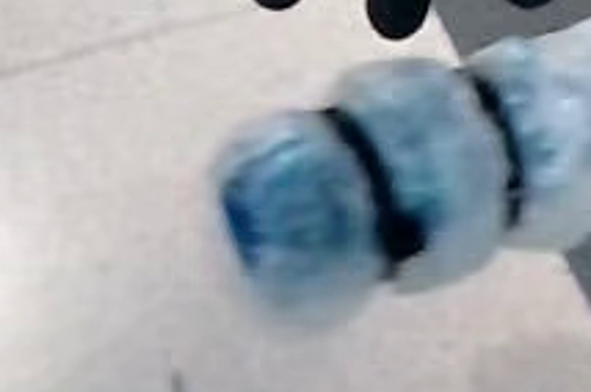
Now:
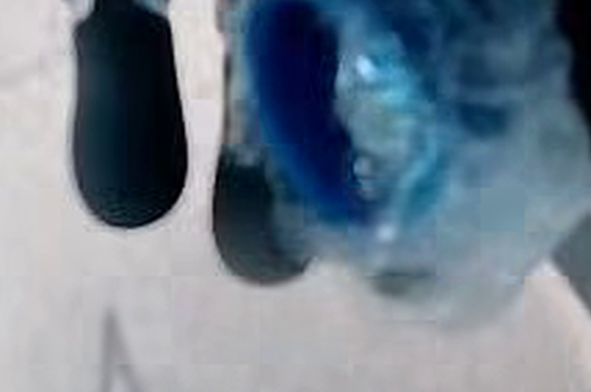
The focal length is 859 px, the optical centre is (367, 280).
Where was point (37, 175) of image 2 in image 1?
[142, 129]
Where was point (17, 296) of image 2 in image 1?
[107, 225]
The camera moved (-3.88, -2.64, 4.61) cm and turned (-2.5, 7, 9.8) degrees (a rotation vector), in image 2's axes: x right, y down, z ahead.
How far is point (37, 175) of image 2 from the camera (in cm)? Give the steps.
Match in image 1: (142, 129)
Lens distortion: small
Corrected for the turn = (142, 129) rotated by (2.5, -7, -9.8) degrees = (-4, 135)
Parallax in x = -4 - 37 = -41 px
Pixels from centre = -4 - 367 = -371 px
Depth = (focal length * move right - pixels from centre * move ahead) / parallax = (859 * (-3.88) - (-371) * 4.61) / (-41) = (-3332.92 - (-1710.31)) / (-41) = -1622.61 / (-41) = 39.6 cm
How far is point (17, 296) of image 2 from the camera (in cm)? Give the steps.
Match in image 1: (107, 225)
Lens distortion: small
Corrected for the turn = (107, 225) rotated by (2.5, -7, -9.8) degrees = (-22, 241)
Parallax in y = 241 - 296 = -55 px
Pixels from centre = 241 - 280 = -39 px
Depth = (focal length * move down - pixels from centre * move ahead) / parallax = (859 * (-2.64) - (-39) * 4.61) / (-55) = (-2267.76 - (-179.79)) / (-55) = -2087.97 / (-55) = 38.0 cm
